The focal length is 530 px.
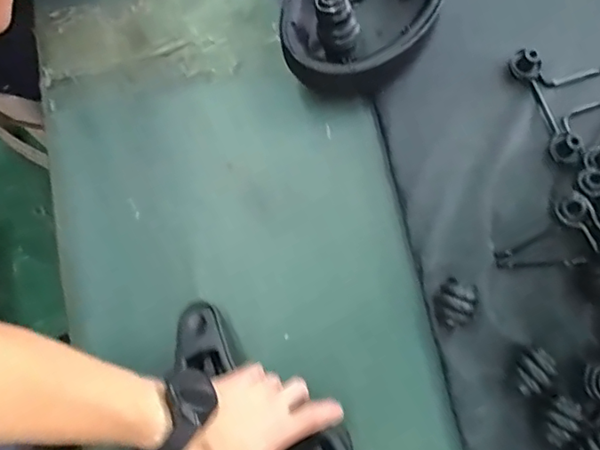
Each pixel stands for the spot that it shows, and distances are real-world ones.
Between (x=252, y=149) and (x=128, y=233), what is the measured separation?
0.179 metres

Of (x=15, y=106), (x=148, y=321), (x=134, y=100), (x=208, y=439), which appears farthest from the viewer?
(x=15, y=106)

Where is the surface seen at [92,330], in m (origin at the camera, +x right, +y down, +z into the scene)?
(-0.223, 0.114, 0.594)

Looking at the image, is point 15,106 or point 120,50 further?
point 15,106

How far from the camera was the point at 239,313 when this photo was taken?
624 millimetres

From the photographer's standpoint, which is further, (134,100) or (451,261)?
(134,100)

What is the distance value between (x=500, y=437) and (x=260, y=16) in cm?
60.6

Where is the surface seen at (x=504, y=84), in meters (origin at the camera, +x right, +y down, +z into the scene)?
(0.264, -0.182, 0.675)

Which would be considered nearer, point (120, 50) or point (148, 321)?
point (148, 321)

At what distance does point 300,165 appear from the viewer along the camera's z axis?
0.664 m

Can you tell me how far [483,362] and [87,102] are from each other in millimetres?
580

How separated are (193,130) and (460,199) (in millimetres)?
348

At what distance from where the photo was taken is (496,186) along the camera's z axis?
642 mm

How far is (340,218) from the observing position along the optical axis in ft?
2.105

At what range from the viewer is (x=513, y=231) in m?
0.629

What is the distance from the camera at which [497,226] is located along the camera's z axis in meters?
0.631

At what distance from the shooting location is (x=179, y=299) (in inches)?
24.41

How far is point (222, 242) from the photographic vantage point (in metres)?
0.647

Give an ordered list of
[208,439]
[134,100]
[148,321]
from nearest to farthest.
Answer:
[208,439]
[148,321]
[134,100]

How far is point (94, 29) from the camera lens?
28.60 inches

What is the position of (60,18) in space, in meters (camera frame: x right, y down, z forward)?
(-0.316, -0.274, 0.734)

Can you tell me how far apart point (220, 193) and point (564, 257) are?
40.9 centimetres

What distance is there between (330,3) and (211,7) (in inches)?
8.97
